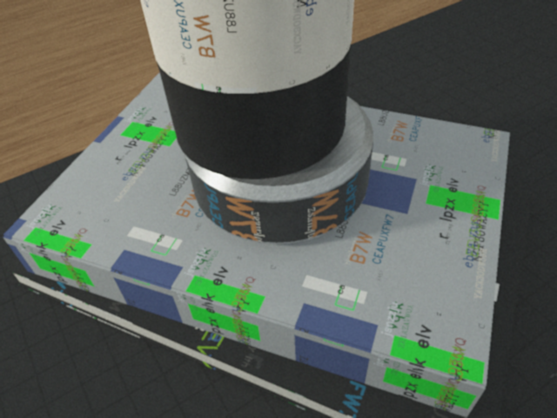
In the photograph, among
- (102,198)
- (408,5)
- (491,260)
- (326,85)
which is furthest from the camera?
(408,5)

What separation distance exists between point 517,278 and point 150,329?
0.172 m

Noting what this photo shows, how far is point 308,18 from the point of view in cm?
15.0

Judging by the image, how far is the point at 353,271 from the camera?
0.203 m

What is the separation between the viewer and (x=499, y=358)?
8.00 inches

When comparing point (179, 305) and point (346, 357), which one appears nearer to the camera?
point (346, 357)

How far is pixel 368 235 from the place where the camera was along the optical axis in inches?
8.47

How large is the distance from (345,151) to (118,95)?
1.572 metres

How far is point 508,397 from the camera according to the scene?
20.6 centimetres

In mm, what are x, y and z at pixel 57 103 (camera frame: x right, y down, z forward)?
(-736, -351, 1611)

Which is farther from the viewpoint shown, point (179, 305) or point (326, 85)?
point (179, 305)

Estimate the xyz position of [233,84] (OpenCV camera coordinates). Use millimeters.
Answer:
(-15, -41, 161)

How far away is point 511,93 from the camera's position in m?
0.352

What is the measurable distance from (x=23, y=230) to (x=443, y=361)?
19.1 cm

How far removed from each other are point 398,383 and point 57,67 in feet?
6.185

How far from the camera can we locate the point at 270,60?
0.508 ft

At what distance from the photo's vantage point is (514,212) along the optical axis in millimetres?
257

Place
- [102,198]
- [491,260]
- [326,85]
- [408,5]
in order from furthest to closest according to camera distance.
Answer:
1. [408,5]
2. [102,198]
3. [491,260]
4. [326,85]

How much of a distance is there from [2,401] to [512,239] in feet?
0.827

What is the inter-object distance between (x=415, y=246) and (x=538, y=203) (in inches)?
4.55

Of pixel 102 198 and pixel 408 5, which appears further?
pixel 408 5

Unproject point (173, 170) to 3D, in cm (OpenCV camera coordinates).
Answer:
(-5.4, -2.0, 25.1)

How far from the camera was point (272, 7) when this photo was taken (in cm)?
14.3
